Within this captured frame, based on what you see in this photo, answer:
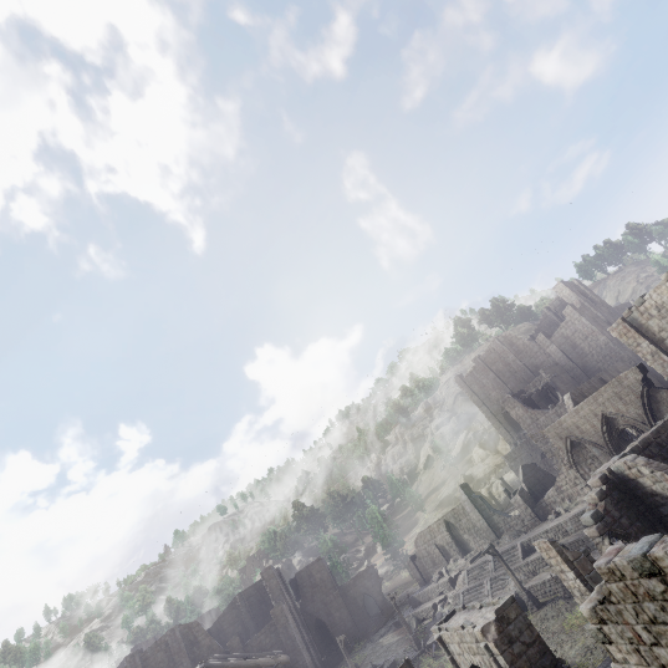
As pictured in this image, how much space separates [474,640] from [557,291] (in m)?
48.6

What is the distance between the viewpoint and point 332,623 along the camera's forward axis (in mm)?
51816

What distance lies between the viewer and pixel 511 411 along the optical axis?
158 ft

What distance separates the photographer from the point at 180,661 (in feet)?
129

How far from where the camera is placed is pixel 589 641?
2229 centimetres

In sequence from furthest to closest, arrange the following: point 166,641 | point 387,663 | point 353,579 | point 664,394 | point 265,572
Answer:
1. point 353,579
2. point 265,572
3. point 166,641
4. point 387,663
5. point 664,394

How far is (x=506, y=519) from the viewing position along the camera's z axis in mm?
39309

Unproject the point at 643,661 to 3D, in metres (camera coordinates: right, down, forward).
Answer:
(7.48, 7.91, 9.78)

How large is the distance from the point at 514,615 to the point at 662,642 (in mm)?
10008

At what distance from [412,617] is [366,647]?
796 centimetres

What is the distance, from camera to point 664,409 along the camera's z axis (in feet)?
89.0

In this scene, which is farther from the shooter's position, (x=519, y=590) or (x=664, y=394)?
(x=519, y=590)

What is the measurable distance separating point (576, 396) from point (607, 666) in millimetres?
23223

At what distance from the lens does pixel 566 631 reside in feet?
80.8

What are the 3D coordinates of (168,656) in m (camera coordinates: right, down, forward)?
(-16.74, 32.61, 39.94)

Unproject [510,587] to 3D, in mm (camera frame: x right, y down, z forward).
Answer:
(14254, 20526, 32473)

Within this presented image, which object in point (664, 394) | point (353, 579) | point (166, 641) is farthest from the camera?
point (353, 579)

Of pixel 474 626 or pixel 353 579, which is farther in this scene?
pixel 353 579

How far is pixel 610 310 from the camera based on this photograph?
5491 centimetres

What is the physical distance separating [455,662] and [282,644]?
27.1 metres

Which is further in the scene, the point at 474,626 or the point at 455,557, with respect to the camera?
the point at 455,557

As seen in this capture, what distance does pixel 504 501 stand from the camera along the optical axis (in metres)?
63.2

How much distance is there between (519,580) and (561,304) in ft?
136
